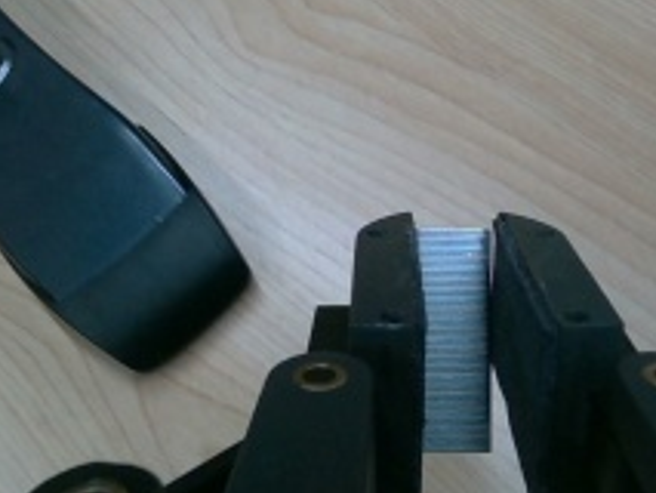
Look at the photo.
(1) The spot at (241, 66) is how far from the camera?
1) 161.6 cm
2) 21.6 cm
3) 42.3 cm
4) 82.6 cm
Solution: 2)
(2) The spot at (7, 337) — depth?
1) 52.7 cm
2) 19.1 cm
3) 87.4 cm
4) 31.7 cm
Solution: 2)
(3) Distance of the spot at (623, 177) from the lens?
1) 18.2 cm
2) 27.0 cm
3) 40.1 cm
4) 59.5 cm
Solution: 1)
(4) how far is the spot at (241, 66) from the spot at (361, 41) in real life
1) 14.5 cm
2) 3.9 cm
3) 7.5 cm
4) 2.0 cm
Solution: 2)
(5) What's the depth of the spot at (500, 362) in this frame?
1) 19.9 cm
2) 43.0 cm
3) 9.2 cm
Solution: 3)
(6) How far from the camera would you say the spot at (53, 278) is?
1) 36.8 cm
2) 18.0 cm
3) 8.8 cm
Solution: 2)
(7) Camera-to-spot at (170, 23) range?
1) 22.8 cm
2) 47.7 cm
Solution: 1)
